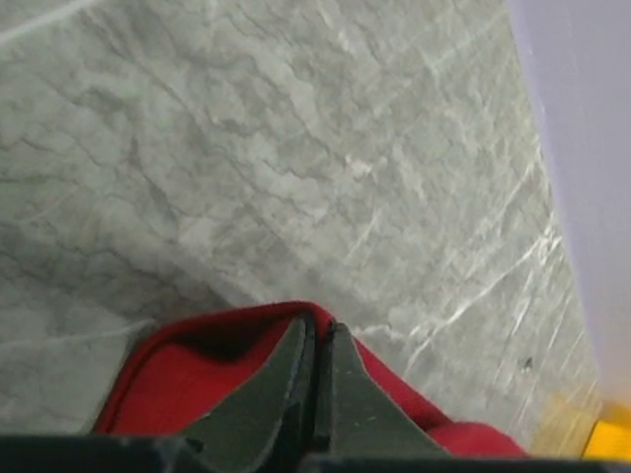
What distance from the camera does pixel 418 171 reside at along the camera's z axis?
0.272m

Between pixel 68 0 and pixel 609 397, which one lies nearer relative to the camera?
pixel 68 0

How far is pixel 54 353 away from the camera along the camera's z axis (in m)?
0.160

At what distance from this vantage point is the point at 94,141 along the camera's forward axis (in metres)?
0.154

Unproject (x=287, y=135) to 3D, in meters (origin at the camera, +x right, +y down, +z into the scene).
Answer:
(-0.009, -0.033, 0.204)

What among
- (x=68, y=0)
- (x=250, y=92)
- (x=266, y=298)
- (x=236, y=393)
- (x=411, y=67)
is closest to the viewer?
(x=236, y=393)

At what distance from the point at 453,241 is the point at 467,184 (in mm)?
30

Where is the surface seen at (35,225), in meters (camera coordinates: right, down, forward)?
(-0.065, -0.002, 0.148)

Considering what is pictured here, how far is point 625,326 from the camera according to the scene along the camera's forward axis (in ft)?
1.818

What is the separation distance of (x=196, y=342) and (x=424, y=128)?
0.457 ft

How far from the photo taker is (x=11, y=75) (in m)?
0.136

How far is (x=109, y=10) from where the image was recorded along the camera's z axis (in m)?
0.149

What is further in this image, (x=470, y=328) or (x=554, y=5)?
(x=470, y=328)

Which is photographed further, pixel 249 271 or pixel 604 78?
pixel 604 78

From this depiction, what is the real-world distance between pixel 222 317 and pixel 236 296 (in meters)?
0.021

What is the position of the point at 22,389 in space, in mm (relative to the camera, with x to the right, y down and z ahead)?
(-73, 38, 156)

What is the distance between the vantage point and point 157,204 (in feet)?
0.566

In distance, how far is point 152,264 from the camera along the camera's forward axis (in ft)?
0.578

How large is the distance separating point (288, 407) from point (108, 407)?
10.3cm

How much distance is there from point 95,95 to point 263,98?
0.182 feet

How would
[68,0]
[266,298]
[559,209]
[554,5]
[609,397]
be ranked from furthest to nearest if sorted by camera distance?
[609,397] → [559,209] → [554,5] → [266,298] → [68,0]

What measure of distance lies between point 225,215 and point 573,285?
40.7 cm

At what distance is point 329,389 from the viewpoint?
0.323 feet
